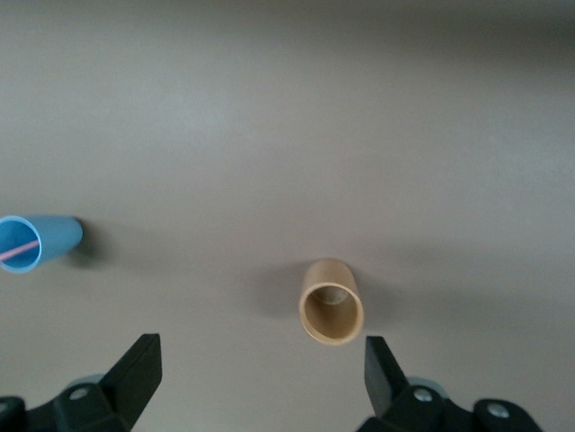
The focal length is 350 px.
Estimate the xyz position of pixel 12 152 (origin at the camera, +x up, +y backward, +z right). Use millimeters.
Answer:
(107, -568, -458)

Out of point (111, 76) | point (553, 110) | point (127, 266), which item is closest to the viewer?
point (553, 110)

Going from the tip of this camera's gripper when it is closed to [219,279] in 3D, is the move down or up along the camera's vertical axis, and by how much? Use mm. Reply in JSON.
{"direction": "down", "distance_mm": 40}

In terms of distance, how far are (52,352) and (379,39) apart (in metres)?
0.747

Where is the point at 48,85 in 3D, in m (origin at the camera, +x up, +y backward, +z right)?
(0.209, -0.547, -0.384)

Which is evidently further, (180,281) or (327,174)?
(180,281)

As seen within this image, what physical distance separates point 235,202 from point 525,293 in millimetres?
460

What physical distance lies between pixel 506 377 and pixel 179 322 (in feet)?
1.740

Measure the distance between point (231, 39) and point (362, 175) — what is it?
0.919ft

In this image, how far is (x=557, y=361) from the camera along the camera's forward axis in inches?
20.74

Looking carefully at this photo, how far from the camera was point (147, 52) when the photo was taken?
20.67 inches

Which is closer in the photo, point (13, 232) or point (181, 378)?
point (13, 232)

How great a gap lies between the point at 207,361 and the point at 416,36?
598 mm

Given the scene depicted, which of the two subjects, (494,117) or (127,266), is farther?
(127,266)

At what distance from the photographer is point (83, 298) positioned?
591 millimetres

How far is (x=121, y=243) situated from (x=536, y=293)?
2.145 feet

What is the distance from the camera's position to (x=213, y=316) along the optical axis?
572mm

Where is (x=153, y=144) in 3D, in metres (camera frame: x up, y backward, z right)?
(0.114, -0.543, -0.214)

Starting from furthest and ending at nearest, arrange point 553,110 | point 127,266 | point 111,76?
point 127,266, point 111,76, point 553,110

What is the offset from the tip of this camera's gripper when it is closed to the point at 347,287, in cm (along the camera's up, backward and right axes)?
(-2.4, -25.0, 7.9)

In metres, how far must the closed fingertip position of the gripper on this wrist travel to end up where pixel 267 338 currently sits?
0.428

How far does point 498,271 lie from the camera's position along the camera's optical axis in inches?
20.37

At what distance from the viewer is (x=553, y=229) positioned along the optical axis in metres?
0.501

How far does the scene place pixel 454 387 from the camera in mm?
549

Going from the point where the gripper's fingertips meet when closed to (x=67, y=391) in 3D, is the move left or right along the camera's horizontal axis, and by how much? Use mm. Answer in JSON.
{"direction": "left", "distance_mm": 56}

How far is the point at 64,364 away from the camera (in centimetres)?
61.2

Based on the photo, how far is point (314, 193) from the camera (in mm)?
529
